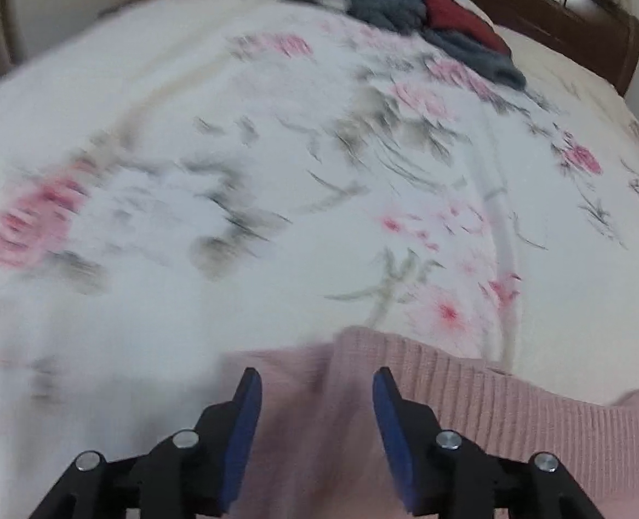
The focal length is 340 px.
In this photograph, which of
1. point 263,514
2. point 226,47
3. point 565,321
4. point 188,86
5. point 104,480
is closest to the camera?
point 104,480

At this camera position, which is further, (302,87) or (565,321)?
(302,87)

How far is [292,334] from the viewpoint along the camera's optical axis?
6.91 inches

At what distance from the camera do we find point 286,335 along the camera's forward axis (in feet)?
0.570

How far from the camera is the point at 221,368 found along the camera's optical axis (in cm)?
15.3

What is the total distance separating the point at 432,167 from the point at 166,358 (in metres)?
0.277

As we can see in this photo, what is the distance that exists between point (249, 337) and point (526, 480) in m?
0.142

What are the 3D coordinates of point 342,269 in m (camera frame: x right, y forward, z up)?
(0.014, 0.210, -0.006)

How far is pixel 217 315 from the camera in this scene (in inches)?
6.84

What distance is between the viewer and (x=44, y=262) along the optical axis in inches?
6.79

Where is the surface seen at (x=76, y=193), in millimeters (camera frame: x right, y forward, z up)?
(-191, 214, 59)

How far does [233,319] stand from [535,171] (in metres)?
0.395

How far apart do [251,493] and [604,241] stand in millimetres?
442

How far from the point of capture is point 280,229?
0.223 metres

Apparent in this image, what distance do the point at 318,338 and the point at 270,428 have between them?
0.059 metres

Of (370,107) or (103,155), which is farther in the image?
(370,107)

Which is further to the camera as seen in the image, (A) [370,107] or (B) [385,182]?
(A) [370,107]

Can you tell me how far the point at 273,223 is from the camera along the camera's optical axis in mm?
225

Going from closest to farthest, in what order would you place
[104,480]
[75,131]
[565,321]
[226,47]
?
[104,480], [565,321], [75,131], [226,47]

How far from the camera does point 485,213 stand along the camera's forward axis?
10.92 inches

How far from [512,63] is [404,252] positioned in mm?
633

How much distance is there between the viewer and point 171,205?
22.0 cm

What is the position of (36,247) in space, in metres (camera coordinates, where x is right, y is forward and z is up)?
(-0.201, 0.178, 0.016)
